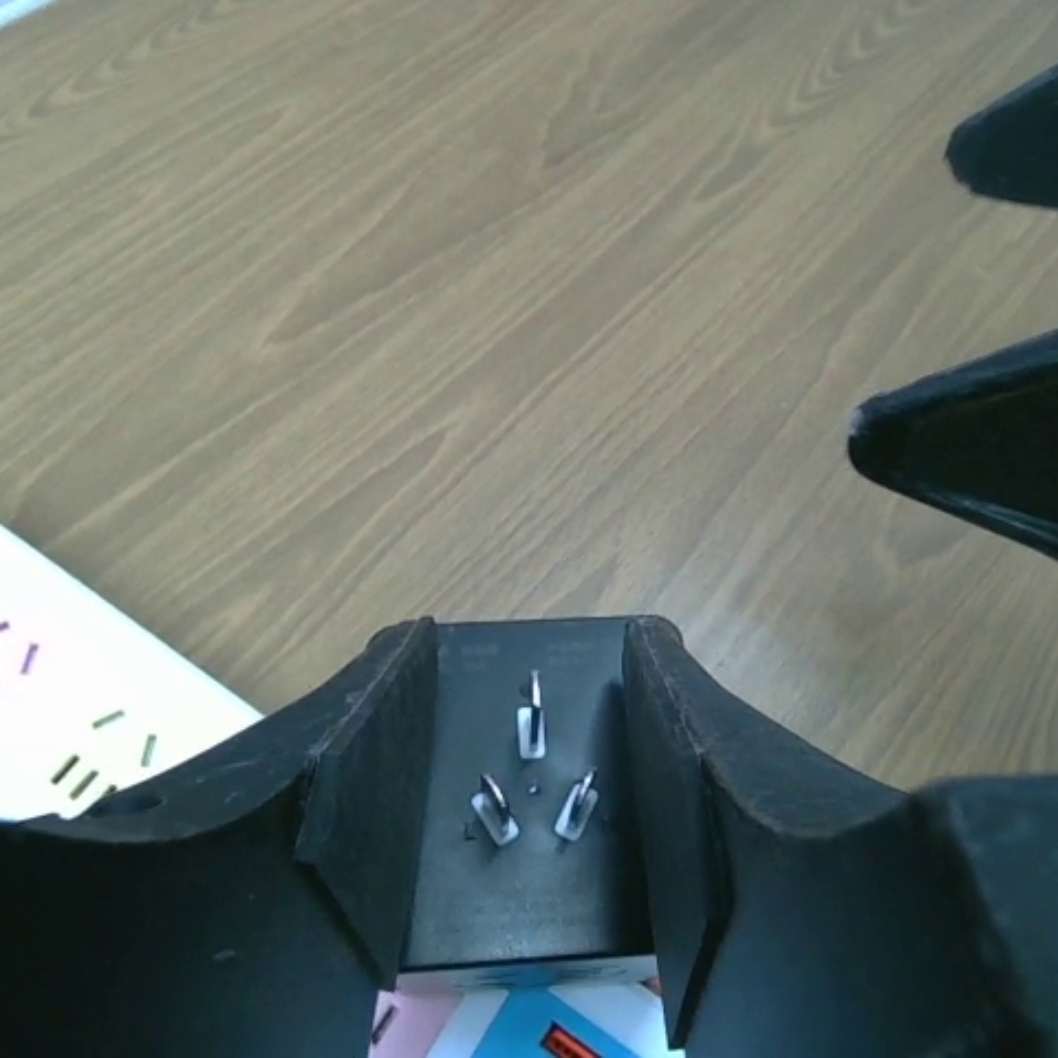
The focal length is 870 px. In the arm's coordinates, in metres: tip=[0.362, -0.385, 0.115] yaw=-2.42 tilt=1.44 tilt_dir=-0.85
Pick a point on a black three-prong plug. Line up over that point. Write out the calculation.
Black three-prong plug: at (530, 774)
Going straight down, the gripper lands at: (531, 658)
Error right in the picture ≈ 0.000 m
Error up in the picture ≈ -0.021 m
Picture right, in the arm's axes = (cos(yaw), sin(yaw)) = (cos(-2.42), sin(-2.42)) = (-0.751, -0.661)
Picture up, in the arm's axes = (-sin(yaw), cos(yaw)) = (0.661, -0.751)
Move = error right * picture right + error up * picture up = 0.000 * (-0.751, -0.661) + (-0.021) * (0.661, -0.751) = (-0.014, 0.016) m
Goal = tip + move = (0.362, -0.385) + (-0.014, 0.016) = (0.348, -0.369) m
Length of the move = sqrt((-0.014)^2 + 0.016^2) = 0.021 m
Lined up already (within 0.02 m)? 0.021 >= 0.02, so no
